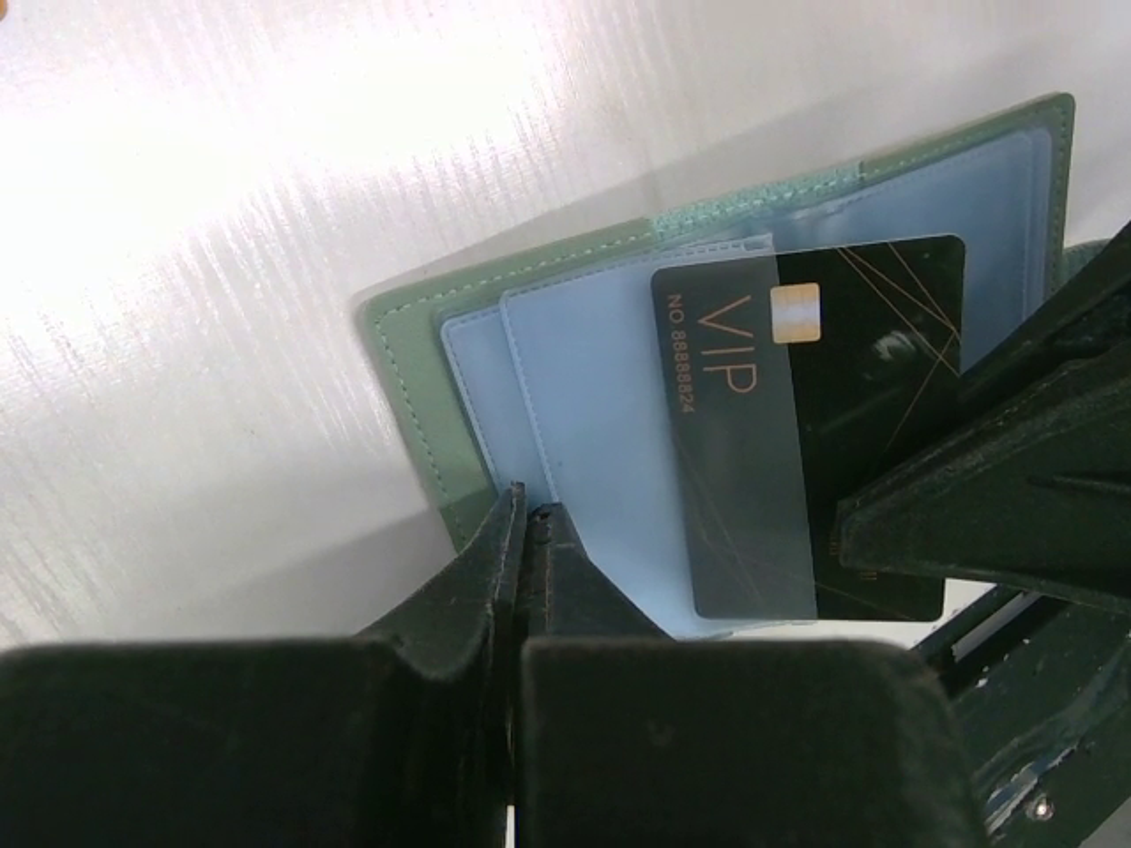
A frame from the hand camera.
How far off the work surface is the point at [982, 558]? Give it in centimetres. 6.5 centimetres
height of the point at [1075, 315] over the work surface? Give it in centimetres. 6.7 centimetres
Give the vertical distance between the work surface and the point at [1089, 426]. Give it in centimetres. 7.8 centimetres
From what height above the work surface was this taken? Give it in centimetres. 14.1 centimetres
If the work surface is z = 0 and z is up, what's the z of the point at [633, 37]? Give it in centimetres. 0.0 centimetres
